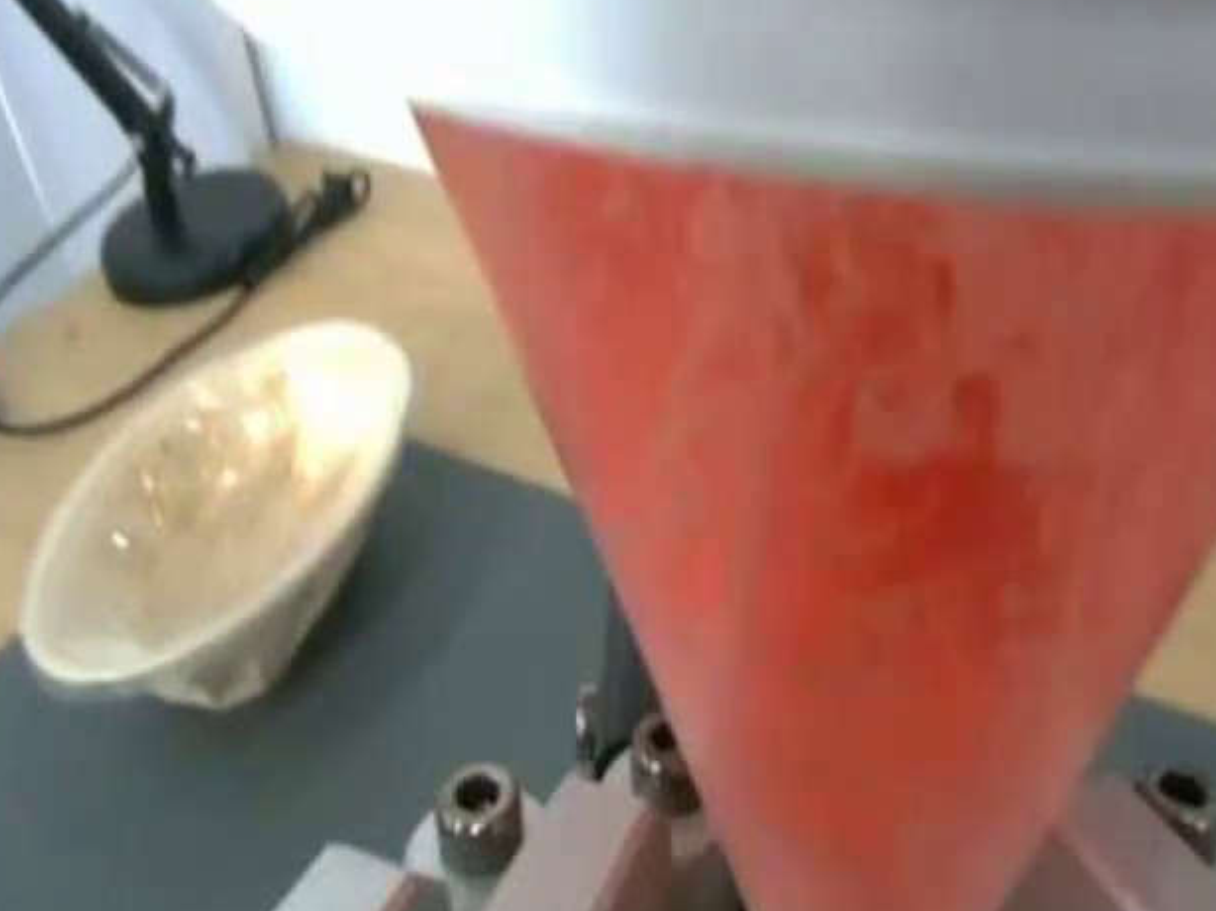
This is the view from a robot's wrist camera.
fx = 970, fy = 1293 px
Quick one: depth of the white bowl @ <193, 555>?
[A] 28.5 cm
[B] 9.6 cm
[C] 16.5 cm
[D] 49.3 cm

[D] 49.3 cm

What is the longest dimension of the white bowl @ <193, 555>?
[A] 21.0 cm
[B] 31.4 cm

[A] 21.0 cm

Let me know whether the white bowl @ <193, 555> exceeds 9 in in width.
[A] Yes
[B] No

[B] No

